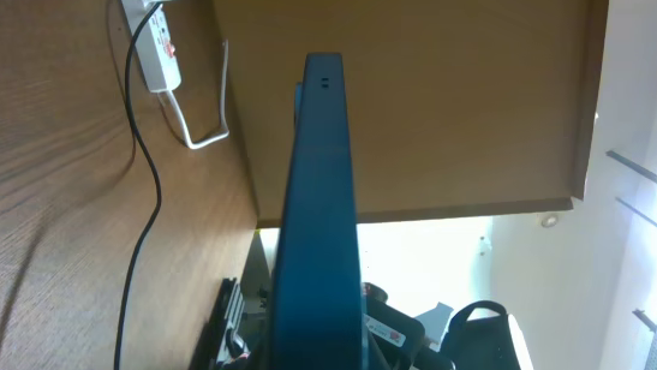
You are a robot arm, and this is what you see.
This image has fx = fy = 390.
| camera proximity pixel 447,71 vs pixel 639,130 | pixel 447,71 |
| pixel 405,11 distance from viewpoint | 77.6 centimeters |
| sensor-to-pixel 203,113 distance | 65.9 centimeters |
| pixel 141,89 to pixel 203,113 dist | 20.3 centimeters |
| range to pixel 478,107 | 84.9 centimeters |
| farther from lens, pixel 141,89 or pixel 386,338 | pixel 141,89 |
